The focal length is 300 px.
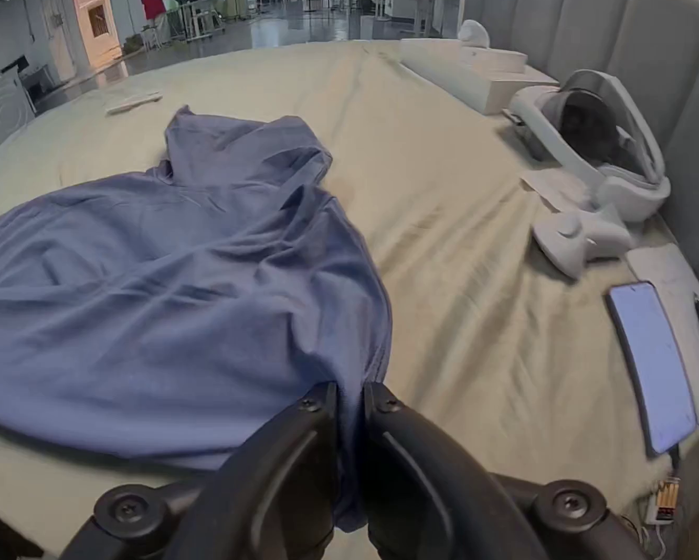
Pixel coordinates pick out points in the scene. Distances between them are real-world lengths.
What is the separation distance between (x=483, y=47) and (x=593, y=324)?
519 mm

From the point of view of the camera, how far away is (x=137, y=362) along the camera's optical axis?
0.147 m

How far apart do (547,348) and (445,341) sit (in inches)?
3.18

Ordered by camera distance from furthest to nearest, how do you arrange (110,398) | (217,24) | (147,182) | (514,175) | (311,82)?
(217,24)
(311,82)
(514,175)
(147,182)
(110,398)

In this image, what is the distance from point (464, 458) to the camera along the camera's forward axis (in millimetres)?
64

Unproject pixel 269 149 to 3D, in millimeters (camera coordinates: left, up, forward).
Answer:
(83, 134, 284)

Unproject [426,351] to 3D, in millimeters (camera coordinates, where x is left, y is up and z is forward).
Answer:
(-49, -45, 183)

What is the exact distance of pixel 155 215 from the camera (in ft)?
0.746

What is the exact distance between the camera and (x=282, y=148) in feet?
0.932

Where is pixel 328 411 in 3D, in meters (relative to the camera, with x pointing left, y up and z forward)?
(0.006, -0.040, 0.086)

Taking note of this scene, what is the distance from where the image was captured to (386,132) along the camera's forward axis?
1.134 feet

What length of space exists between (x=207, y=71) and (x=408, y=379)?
814 millimetres

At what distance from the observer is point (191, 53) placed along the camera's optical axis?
2949 millimetres

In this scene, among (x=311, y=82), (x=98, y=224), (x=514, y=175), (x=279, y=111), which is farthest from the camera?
(x=311, y=82)

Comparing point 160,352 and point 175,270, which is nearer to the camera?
point 160,352

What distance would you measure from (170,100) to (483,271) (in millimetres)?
629

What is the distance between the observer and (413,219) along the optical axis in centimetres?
25.2

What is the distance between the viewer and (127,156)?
1.080ft

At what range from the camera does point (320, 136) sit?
336 mm

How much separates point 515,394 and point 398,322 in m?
0.092

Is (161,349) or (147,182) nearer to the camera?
(161,349)

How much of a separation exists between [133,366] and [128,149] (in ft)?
1.238

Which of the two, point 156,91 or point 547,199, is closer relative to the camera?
point 547,199
